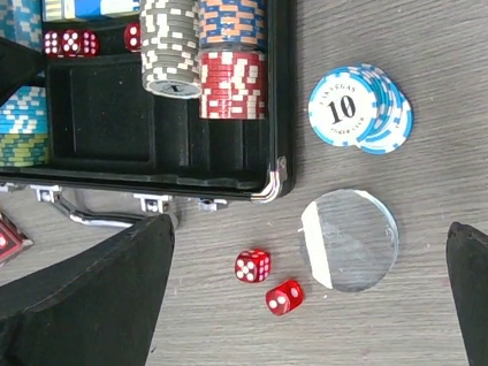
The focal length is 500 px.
Operator: Along the line the hand is pointing, how far ahead of the fingertips does the red die at <283, 297> lie? (Unit: cm)
Robot: Around 6.0 cm
Operator: left or right of the jaws: the red die at <283, 297>
Robot: Left
